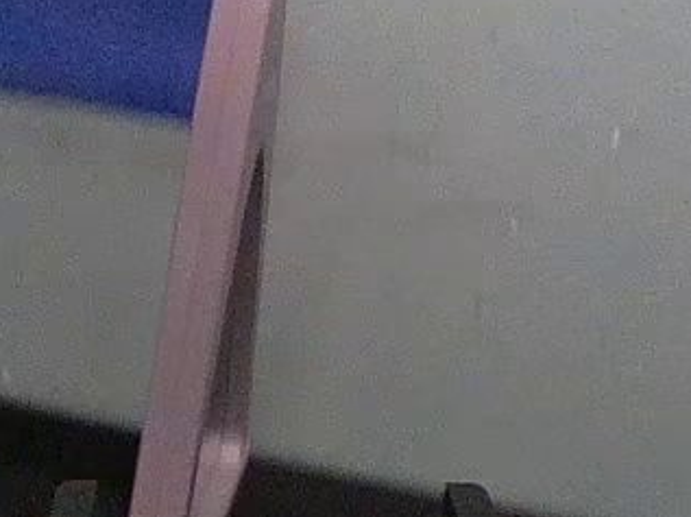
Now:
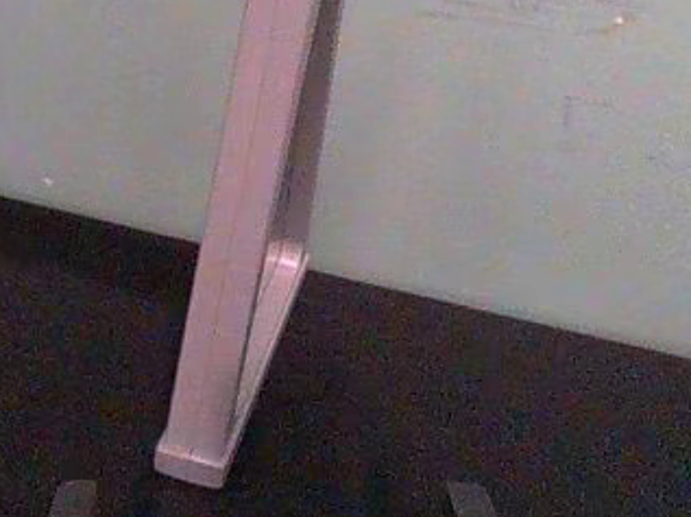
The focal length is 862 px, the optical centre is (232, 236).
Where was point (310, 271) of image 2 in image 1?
[251, 461]
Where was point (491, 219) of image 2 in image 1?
[418, 403]
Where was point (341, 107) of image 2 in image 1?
[275, 306]
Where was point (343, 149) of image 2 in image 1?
[279, 343]
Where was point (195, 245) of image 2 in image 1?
[146, 434]
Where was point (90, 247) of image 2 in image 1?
[46, 441]
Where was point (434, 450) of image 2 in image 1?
out of view
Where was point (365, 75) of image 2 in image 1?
[295, 276]
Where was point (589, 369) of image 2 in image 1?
out of view
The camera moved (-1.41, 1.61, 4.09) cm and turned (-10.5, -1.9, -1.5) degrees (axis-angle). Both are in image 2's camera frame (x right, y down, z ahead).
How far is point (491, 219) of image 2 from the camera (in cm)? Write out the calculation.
Same point in image 1: (418, 403)
Lens distortion: small
With the camera's turn undone = (418, 403) rotated by (10.5, 1.9, 1.5) degrees = (442, 249)
Disparity in x = 442 - 491 = -49 px
Pixels from centre = 442 - 232 = 210 px
Depth = (focal length * move right - pixels from centre * move ahead) / disparity = (862 * (-1.41) - 210 * 4.09) / (-49) = (-1215.42 - 858.9) / (-49) = -2074.32 / (-49) = 42.3 cm
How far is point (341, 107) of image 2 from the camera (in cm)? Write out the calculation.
Same point in image 1: (275, 306)
Lens distortion: small
With the camera's turn undone = (275, 306) rotated by (10.5, 1.9, 1.5) degrees = (304, 149)
Disparity in y = 149 - 107 = 42 px
Pixels from centre = 149 - 236 = -87 px
Depth = (focal length * move down - pixels from centre * move ahead) / disparity = (862 * 1.61 - (-87) * 4.09) / 42 = (1387.82 - (-355.83)) / 42 = 1743.65 / 42 = 41.5 cm
